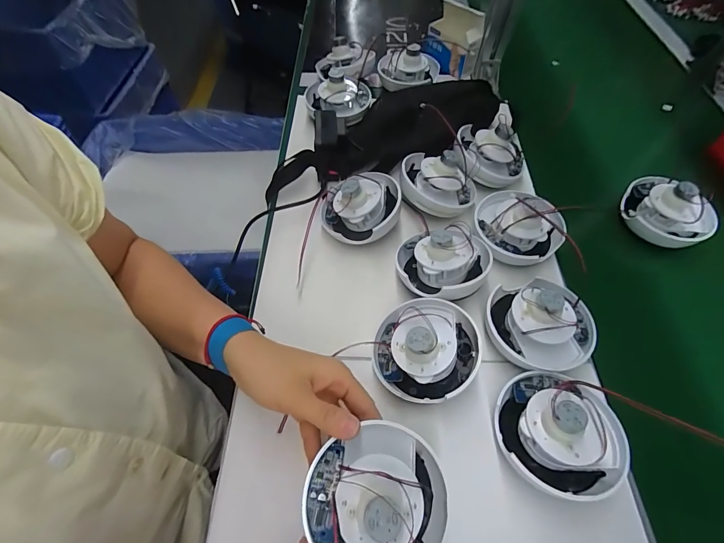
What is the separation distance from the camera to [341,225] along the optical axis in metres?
0.47

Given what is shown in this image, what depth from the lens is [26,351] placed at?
0.639ft

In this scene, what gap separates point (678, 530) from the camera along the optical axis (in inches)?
17.47

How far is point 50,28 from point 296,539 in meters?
1.39

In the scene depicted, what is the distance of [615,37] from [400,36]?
1.803 ft

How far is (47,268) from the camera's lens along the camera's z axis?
193 millimetres

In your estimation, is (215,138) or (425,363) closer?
(425,363)

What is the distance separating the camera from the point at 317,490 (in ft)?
0.88

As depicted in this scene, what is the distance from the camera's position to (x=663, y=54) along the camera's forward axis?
83.3 cm

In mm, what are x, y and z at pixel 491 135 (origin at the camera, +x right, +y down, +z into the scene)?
(175, -185, 484)

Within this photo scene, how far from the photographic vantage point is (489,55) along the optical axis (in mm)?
630

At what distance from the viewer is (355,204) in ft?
1.44

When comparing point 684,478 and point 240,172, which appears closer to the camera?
point 684,478

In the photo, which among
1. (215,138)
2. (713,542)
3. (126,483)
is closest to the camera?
(126,483)

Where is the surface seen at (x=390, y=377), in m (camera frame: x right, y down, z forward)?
(0.029, 0.108, 0.363)

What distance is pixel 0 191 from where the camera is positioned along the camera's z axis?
18.5 cm

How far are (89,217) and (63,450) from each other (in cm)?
16.1

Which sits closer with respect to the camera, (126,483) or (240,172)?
(126,483)

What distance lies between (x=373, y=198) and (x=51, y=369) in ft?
1.10

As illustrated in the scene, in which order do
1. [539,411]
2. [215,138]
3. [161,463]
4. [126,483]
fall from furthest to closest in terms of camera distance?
[215,138], [539,411], [161,463], [126,483]

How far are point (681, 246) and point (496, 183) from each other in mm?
239

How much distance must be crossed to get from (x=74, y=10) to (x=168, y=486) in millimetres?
1407

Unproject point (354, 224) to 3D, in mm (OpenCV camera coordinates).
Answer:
(-10, -61, 457)
